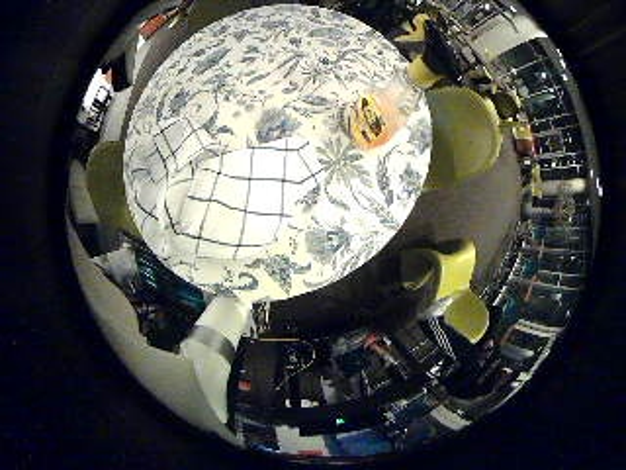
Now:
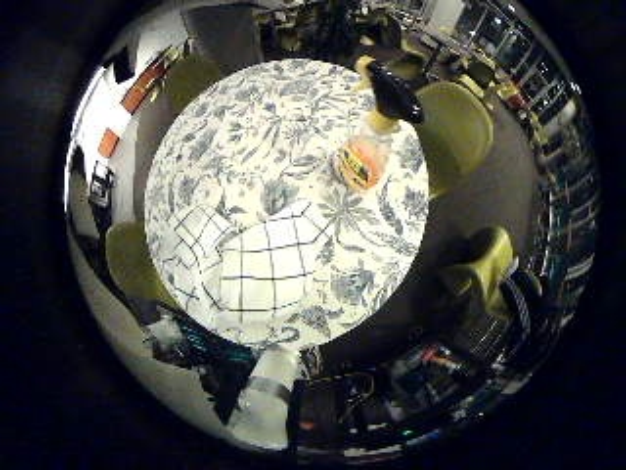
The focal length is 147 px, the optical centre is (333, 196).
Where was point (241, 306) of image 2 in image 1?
[201, 234]
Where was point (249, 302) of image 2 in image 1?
[211, 232]
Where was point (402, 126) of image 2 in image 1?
[420, 107]
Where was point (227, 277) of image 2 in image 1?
[194, 197]
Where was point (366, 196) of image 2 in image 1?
[367, 156]
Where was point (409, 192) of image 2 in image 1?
[409, 169]
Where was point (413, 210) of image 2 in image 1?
[407, 187]
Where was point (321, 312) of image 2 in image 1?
[287, 264]
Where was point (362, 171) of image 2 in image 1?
[378, 123]
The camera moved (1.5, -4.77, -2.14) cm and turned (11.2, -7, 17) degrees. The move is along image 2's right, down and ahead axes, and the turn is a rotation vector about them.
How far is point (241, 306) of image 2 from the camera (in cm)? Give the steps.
Match in image 1: (201, 234)
Lens distortion: too large to triangulate
Depth ≈ 16.6 cm
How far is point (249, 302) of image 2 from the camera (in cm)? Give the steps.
Match in image 1: (211, 232)
Lens distortion: too large to triangulate
Depth ≈ 17.7 cm
